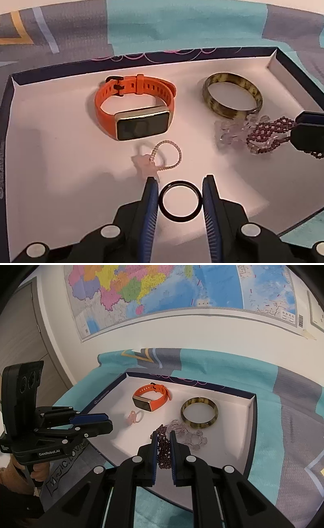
Query: What is the direct line distance between the tray located at (3, 151) and the point at (112, 79), in millimetres? No need to be exact. Say it as you would aloud.
Result: one hundred eleven millimetres
Query: What's the depth of the tray located at (3, 151) in this frame, in millimetres? No need to be exact. Say it as you would aloud.
Result: one hundred fifty-one millimetres
Query: Please report the distance between the lens and the point at (33, 17). Use millimetres. No need to be exact. Say it as you would aloud.
Result: two hundred fifty millimetres
Query: the depth at the point at (209, 257), in millimetres? No need to be exact. Say it as you would aloud.
Result: one hundred forty-two millimetres
Query: Say the depth of the point at (206, 76). Use millimetres. No need to be exact. Say it as you would aloud.
Result: two hundred fifty-seven millimetres
